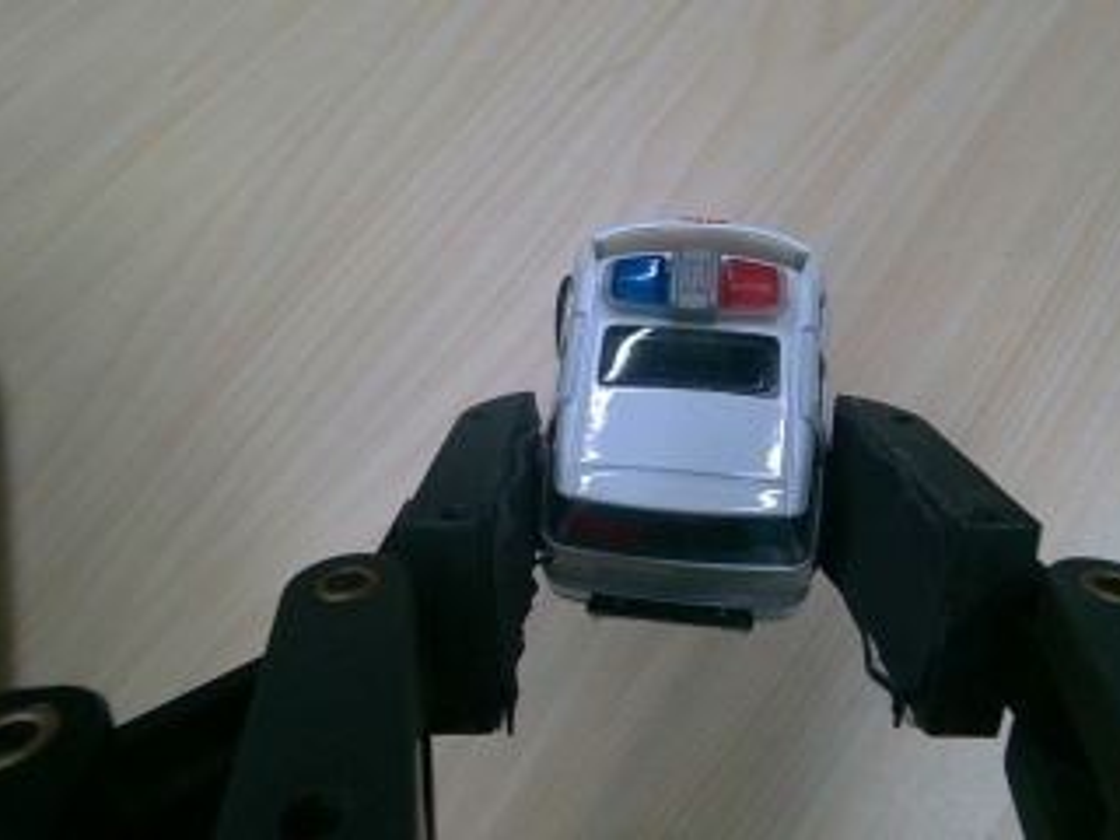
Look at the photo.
Teleop here, how wide is the small white toy police car so I can set the jaws? Reply in plain English.
The small white toy police car is roughly 1.4 inches across.
What length does the small white toy police car have? Reply in plain English.
Tip to tip, the small white toy police car measures about 2.1 inches.
What's the range from the camera to the small white toy police car? Reply in plain English.
From the look of it, the small white toy police car is 3.7 inches from the camera.
